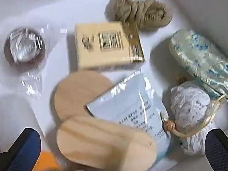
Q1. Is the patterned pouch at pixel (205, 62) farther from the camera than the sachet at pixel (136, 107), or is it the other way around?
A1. The patterned pouch.

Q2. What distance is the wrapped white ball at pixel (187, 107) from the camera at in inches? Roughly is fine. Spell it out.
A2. Eight inches.

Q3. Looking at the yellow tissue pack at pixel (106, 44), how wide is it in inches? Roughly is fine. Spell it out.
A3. Three inches.

